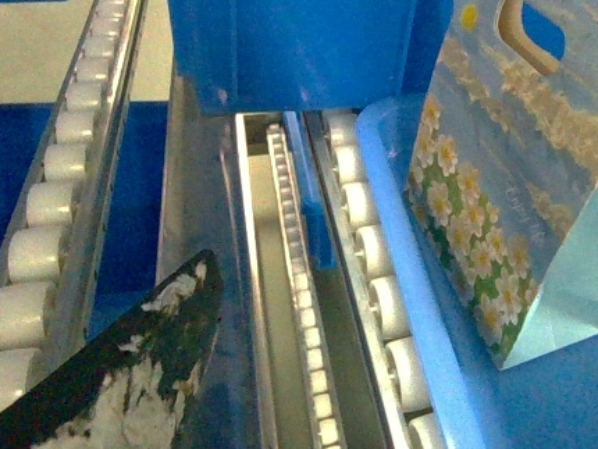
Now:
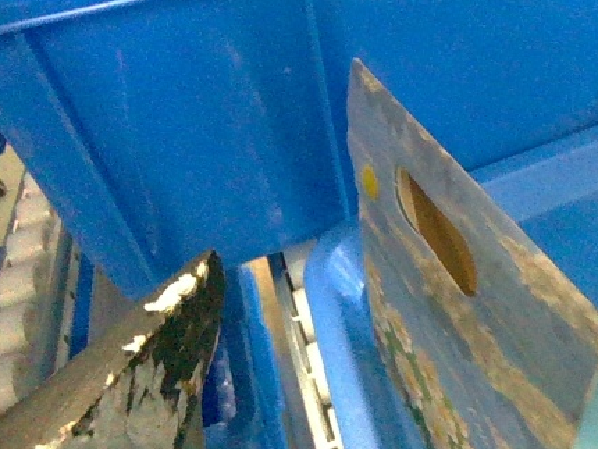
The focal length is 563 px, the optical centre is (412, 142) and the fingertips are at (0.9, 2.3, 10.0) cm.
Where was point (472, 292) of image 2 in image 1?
[552, 72]
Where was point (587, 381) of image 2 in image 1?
out of view
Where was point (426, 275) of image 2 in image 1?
[507, 76]
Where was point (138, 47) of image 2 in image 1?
out of view
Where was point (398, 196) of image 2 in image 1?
[497, 21]
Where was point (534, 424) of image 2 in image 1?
[583, 153]
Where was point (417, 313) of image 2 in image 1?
[477, 125]
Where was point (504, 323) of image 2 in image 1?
[580, 79]
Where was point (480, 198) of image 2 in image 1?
out of view
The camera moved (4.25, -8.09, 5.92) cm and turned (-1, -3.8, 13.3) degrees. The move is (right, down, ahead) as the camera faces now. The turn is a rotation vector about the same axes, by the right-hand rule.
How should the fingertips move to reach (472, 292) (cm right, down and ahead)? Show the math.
In image 1: (552, 72)
Lens distortion: small
Corrected for the turn = (552, 72) rotated by (1, 3.8, -13.3) degrees = (571, 25)
Parallax in y = 25 − 292 = -267 px
Pixels from centre = 25 − 142 = -117 px
Depth = (focal length × move down − pixels from centre × move ahead) / parallax = (563 × (-8.09) − (-117) × 5.92) / (-267) = (-4554.67 − (-692.64)) / (-267) = -3862.03 / (-267) = 14.5 cm
Right of the camera = (x − centre x) × depth / focal length = (472 − 412) × 14.5 / 563 = 1.5 cm
Down from the camera = (y − centre y) × depth / focal length = (292 − 142) × 14.5 / 563 = 3.9 cm
Offset = (right, down, depth) − fingertips = (1.5, 3.9, 14.5) − (0.9, 2.3, 10.0) = (0.6, 1.6, 4.5) cm
Would closing now pinch that exact spot? no
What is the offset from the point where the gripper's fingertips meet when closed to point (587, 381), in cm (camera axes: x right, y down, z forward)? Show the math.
In image 1: out of view, so can't triangulate
Estimated depth ≈ 10.4 cm
Right of the camera = (x − centre x) × depth / focal length = (587 − 412) × 10.4 / 563 = 3.2 cm
Down from the camera = (y − centre y) × depth / focal length = (381 − 142) × 10.4 / 563 = 4.4 cm
Offset = (right, down, depth) − fingertips = (3.2, 4.4, 10.4) − (0.9, 2.3, 10.0) = (2.3, 2.1, 0.4) cm
Would closing now pinch that exact spot? no
